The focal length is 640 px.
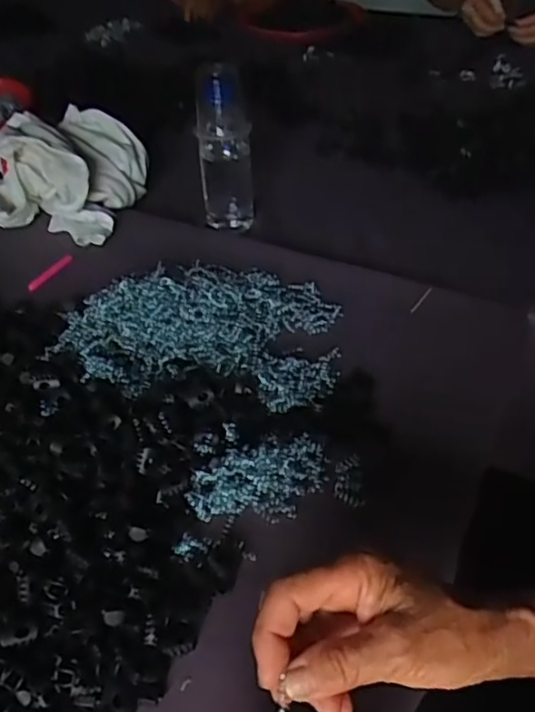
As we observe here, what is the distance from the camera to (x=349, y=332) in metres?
0.655

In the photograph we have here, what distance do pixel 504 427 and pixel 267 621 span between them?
0.515 metres

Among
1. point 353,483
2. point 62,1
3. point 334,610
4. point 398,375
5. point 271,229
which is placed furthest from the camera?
point 62,1

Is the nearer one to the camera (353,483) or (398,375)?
(353,483)

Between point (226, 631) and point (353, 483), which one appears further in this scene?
point (353, 483)

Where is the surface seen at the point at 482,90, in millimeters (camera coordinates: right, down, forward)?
(364, -450, 1087)

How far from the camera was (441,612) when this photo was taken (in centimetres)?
29.4

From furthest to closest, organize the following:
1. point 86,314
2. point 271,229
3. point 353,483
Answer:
point 271,229 > point 86,314 > point 353,483

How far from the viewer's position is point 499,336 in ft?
2.117

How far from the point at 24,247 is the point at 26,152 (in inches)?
4.77

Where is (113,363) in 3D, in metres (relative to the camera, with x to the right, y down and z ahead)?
(-0.133, 0.006, 0.554)

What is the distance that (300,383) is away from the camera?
55.8 centimetres

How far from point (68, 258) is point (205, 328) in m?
0.212

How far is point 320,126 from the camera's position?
0.988 m

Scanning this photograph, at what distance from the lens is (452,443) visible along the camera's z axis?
53.5cm

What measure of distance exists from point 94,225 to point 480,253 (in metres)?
0.466

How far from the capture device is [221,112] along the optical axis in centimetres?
68.5

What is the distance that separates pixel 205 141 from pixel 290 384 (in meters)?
0.312

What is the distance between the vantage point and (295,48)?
118.9 cm

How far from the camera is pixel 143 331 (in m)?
0.599

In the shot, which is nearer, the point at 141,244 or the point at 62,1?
the point at 141,244

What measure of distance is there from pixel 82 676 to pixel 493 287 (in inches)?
25.25

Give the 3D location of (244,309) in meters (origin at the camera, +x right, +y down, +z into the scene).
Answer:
(-0.022, -0.045, 0.628)
